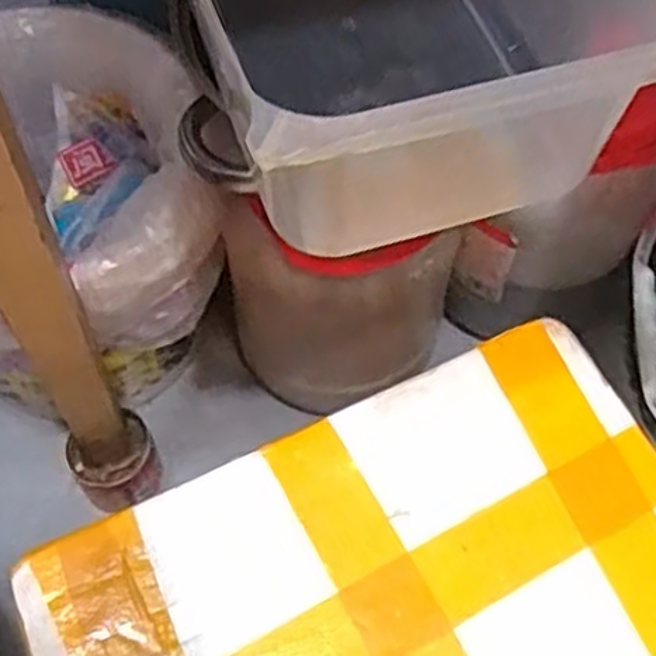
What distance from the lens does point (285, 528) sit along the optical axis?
536mm

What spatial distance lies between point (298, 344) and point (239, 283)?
6.2cm

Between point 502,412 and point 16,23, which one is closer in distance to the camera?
point 502,412

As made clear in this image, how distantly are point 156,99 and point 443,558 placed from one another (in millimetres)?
389

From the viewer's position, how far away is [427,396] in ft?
1.85

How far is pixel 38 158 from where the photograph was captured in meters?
0.75

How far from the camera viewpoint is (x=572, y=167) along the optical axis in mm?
416

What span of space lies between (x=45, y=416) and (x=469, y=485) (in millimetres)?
391

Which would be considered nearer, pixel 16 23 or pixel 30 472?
pixel 16 23

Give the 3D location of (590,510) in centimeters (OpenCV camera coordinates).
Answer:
(14.9, 10.2, 53.8)

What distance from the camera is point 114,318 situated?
1.997ft

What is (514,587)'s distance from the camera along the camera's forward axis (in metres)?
0.52

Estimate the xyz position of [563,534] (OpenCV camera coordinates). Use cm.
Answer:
(13.2, 11.4, 53.2)

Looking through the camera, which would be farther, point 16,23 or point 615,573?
point 16,23

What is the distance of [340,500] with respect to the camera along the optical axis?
53.9 centimetres

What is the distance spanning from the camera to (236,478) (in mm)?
545

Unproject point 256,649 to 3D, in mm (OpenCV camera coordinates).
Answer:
(-38, 170, 511)

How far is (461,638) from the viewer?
507 mm

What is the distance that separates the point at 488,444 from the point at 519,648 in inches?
4.32

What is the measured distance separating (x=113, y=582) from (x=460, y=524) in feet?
0.64

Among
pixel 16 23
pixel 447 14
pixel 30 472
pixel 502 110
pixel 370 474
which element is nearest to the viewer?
pixel 502 110

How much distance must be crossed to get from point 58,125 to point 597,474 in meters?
0.49

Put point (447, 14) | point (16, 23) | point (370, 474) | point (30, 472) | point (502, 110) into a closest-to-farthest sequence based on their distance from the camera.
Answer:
point (502, 110)
point (447, 14)
point (370, 474)
point (16, 23)
point (30, 472)
